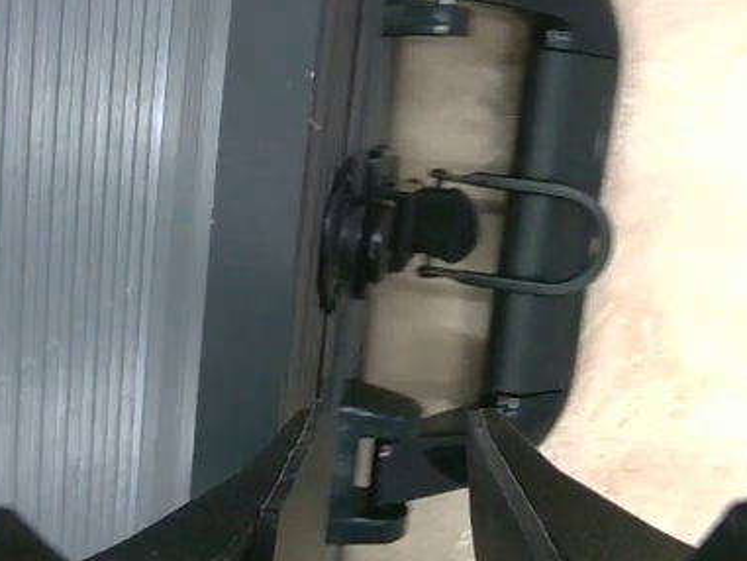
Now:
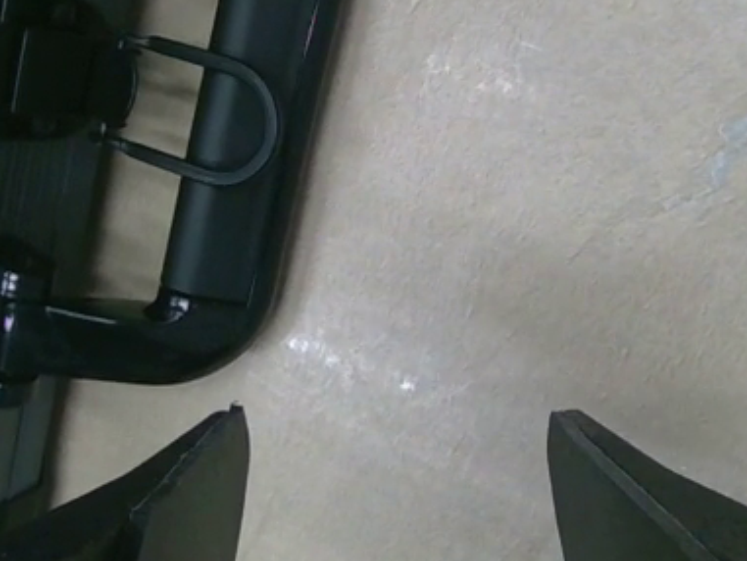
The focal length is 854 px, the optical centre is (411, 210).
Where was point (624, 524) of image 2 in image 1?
on the gripper
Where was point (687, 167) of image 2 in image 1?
hidden
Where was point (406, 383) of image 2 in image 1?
hidden
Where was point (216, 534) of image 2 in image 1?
on the gripper
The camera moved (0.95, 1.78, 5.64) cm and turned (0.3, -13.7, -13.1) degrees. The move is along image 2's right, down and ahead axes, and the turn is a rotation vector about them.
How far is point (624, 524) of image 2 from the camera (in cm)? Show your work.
Same point in image 1: it moves with the camera, so can't triangulate
Depth by eye ≈ 9.4 cm
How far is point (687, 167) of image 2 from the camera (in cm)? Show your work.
Same point in image 1: hidden, so can't triangulate
Depth by eye ≈ 17.6 cm
